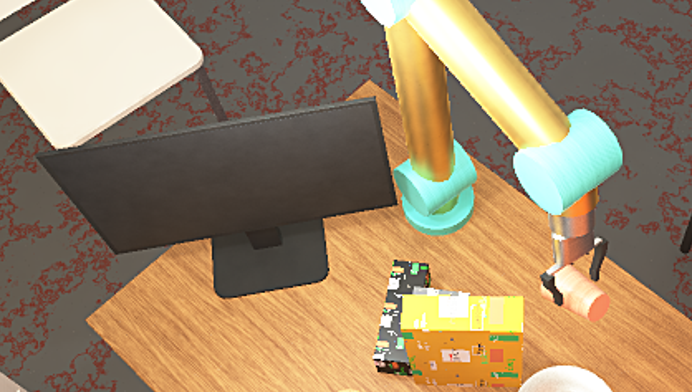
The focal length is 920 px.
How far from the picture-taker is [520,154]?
1290mm

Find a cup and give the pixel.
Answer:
(578, 295)

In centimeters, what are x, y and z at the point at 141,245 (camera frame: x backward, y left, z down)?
(-174.2, 36.8, 9.2)

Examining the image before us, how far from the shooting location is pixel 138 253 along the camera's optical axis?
8.969 feet

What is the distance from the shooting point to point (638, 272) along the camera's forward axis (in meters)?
2.457

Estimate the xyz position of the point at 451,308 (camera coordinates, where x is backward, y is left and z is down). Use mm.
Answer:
(-1424, -163, 175)

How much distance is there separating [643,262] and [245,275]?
47.77 inches

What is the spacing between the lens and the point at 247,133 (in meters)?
1.488

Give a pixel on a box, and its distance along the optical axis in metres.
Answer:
(464, 339), 1.435 metres

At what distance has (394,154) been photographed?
1.901 m

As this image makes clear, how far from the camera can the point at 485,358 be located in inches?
58.81

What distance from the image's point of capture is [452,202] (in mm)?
1757

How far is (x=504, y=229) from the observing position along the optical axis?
177.3cm

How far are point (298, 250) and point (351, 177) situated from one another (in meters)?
0.248

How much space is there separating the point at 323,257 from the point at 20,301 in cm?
127.0
